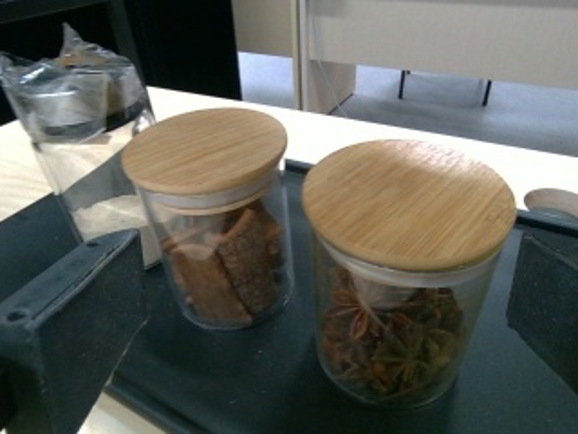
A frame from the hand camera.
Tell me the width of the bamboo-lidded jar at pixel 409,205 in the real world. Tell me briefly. Something like 5.4 cm.
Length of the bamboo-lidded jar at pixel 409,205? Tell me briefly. Approximately 10.4 cm.
